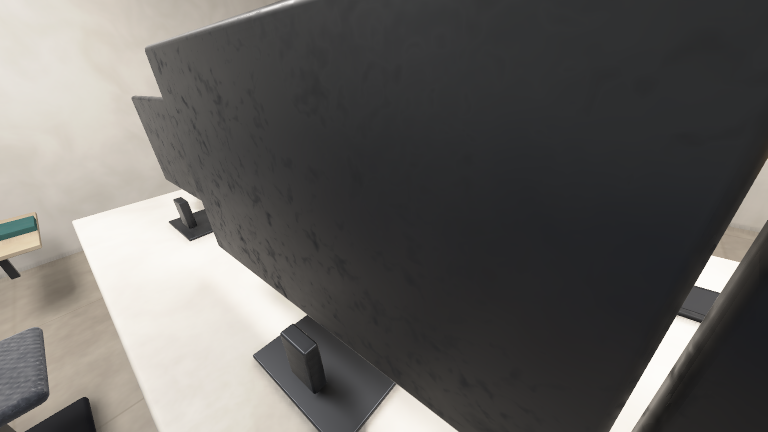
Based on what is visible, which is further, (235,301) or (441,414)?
(235,301)

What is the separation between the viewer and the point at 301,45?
1.120ft

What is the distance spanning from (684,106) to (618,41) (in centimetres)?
5.2

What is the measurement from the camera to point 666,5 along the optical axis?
0.497 ft

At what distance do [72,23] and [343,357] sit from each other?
143.48 inches

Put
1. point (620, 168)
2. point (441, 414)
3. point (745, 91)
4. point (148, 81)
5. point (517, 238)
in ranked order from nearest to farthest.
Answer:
point (745, 91) < point (620, 168) < point (517, 238) < point (441, 414) < point (148, 81)

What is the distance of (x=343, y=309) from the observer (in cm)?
53.9

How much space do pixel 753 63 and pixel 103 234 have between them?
2.15 meters

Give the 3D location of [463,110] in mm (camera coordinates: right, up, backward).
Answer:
(68, 90, -244)

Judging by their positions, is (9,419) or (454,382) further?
(9,419)

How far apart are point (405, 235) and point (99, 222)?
6.867 feet

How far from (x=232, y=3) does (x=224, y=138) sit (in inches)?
148.31

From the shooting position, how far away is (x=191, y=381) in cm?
74.3

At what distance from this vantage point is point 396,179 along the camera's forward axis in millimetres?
325

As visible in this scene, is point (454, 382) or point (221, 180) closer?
point (454, 382)

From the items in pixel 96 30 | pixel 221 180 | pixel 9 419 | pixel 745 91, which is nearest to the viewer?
pixel 745 91

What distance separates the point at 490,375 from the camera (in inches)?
13.68

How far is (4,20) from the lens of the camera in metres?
2.17

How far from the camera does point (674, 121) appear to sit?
0.17 meters

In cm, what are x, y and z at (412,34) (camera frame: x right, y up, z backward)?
(2.5, 15.8, -24.8)

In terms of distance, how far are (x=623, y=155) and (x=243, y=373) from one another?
2.959ft

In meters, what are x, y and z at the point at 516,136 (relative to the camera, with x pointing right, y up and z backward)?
(0.104, 0.063, -0.225)

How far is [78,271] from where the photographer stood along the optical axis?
2528 mm
